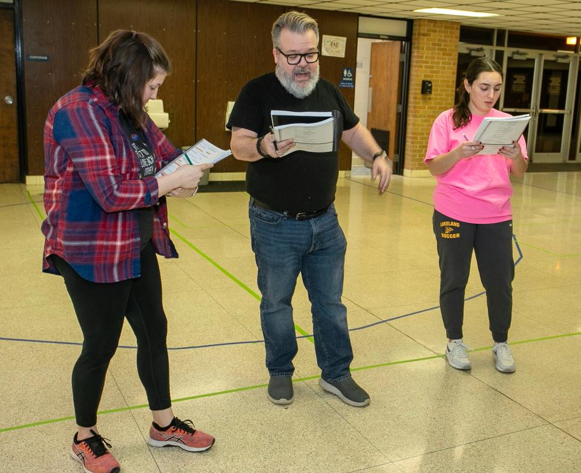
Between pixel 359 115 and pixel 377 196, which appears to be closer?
pixel 377 196

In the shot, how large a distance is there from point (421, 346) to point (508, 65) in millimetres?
10191

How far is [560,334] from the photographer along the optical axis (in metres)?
3.82

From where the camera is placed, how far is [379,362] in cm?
338

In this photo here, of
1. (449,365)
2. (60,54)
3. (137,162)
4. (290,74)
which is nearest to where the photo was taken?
(137,162)

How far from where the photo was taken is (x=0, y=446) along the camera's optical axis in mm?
2471

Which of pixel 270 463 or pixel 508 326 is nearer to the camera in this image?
pixel 270 463

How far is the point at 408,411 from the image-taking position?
9.39 feet

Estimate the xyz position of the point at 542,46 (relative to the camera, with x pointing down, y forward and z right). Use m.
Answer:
(-3.74, 12.62, 4.98)

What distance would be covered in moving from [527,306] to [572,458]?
1.93 m

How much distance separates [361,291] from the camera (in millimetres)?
4594

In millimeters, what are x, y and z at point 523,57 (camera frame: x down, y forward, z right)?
(-3476, 12383, 4508)

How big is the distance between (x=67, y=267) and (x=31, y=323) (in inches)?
72.9

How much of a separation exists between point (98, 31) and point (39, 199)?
8.36 ft

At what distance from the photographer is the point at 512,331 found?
385cm

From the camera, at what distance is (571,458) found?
250 cm

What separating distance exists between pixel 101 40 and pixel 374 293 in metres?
6.01

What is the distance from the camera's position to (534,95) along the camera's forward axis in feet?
42.4

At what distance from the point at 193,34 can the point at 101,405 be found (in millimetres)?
7411

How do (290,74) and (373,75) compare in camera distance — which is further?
(373,75)

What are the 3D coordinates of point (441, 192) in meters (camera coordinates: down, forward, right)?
(-0.23, 3.29, 0.78)

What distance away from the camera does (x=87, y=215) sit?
208cm

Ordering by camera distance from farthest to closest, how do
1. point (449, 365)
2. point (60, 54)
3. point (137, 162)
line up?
point (60, 54) → point (449, 365) → point (137, 162)
